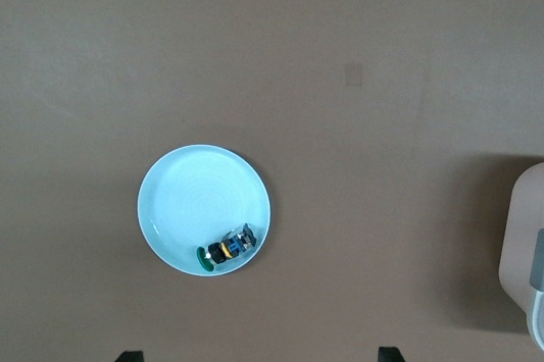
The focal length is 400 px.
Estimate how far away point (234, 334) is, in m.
0.598
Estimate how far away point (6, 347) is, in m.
0.619
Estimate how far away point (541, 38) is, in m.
0.500
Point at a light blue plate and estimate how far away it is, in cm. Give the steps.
Pixel: (200, 192)
Edges: (138, 210), (269, 210)
Size in pixels = 269 - 138 = 131 px
Actual size ≈ 18.6 cm
Depth = focal length * actual size / size in pixels = 400 * 18.6 / 131 = 56.8 cm
